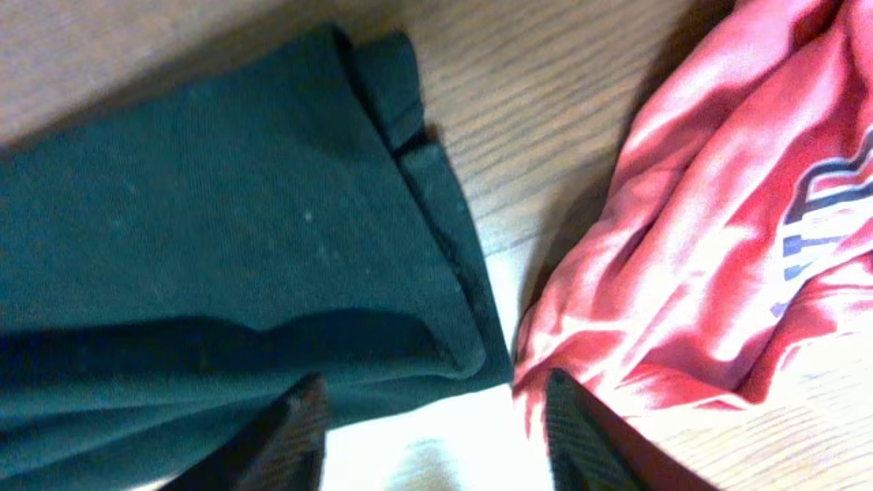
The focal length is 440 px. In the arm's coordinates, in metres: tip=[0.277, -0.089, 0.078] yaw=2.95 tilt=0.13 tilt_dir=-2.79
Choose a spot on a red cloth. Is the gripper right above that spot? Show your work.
Red cloth: at (716, 272)
Going straight down, the gripper lands at: (409, 254)
Offset right in the picture ≈ 0.126 m
Offset up in the picture ≈ -0.008 m
Picture right, in the arm's axes = (cos(yaw), sin(yaw)) = (cos(2.95), sin(2.95)) = (-0.982, 0.190)
Picture up, in the arm's axes = (-sin(yaw), cos(yaw)) = (-0.190, -0.982)
Move = offset right × picture right + offset up × picture up = 0.126 × (-0.982, 0.190) + (-0.008) × (-0.190, -0.982) = (-0.122, 0.032) m
Goal = tip + move = (0.277, -0.089) + (-0.122, 0.032) = (0.155, -0.057) m
Length of the move = √((-0.122)² + 0.032²) = 0.126 m
Lined up (within 0.02 m)? 0.126 ≥ 0.02, so no
